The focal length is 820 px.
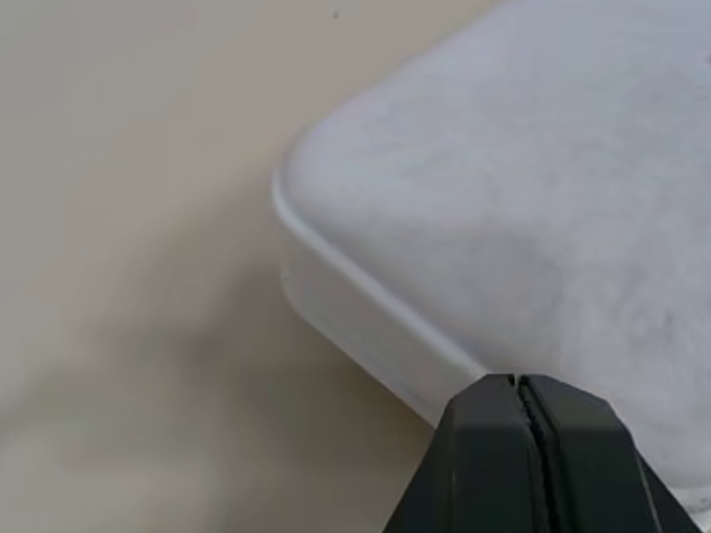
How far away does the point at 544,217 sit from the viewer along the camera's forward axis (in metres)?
0.110

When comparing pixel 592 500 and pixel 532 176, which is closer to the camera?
pixel 592 500

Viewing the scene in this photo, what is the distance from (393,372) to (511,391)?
0.116 ft

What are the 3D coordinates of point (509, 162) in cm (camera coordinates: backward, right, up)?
(-11.6, 2.2, 1.5)

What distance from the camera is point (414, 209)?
11.2cm

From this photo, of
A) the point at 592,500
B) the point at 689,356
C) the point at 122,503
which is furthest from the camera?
the point at 122,503

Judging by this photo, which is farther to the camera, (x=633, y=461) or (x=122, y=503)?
(x=122, y=503)

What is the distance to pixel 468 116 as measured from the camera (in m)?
0.122

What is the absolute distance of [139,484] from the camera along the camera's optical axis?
138 millimetres

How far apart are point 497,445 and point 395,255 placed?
4.1 cm

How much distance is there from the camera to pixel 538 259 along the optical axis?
0.346 ft

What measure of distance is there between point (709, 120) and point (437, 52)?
4.4 cm

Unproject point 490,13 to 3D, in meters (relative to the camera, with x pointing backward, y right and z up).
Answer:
(-0.139, 0.023, 0.042)

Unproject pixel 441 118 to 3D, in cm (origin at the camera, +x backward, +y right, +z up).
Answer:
(-12.2, 1.3, 2.2)

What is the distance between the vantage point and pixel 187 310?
0.155m

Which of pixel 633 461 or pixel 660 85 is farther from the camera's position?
pixel 660 85

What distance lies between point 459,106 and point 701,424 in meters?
0.059

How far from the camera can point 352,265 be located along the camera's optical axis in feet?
0.363

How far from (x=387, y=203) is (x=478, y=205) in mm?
12

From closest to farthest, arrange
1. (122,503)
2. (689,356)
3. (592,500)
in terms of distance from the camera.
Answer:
(592,500) < (689,356) < (122,503)

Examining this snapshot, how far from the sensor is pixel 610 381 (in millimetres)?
94

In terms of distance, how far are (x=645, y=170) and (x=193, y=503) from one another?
0.291 feet

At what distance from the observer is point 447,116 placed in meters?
0.122
